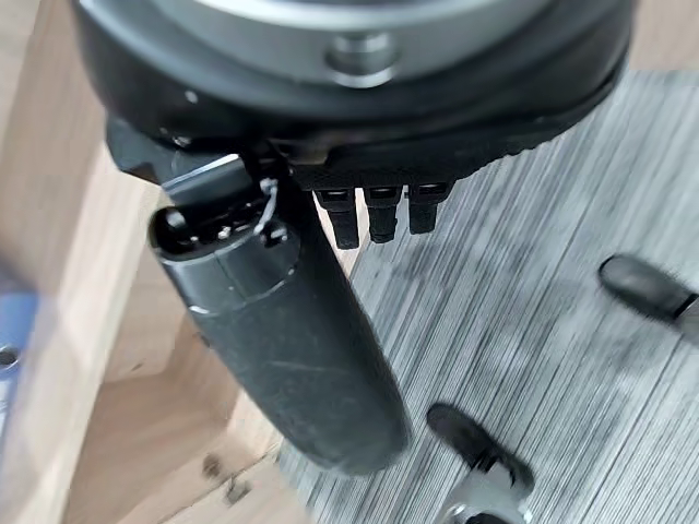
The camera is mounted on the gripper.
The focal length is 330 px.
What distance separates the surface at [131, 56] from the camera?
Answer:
4.5 centimeters.
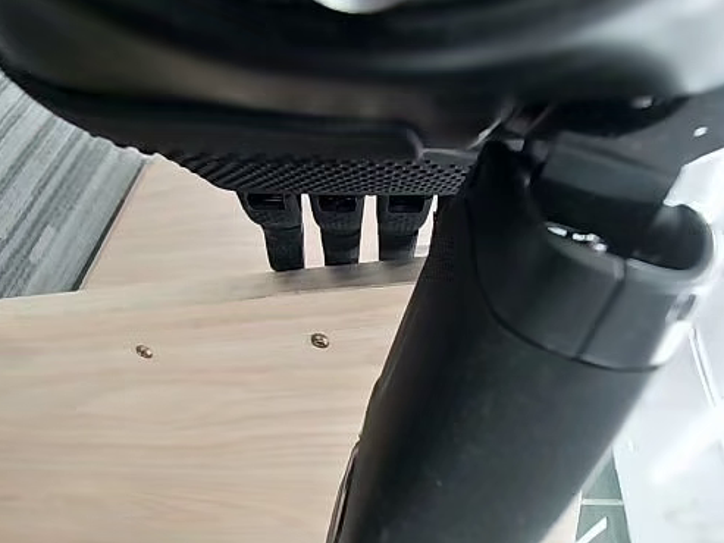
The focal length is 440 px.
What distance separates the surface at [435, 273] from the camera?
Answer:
6.2 centimeters.
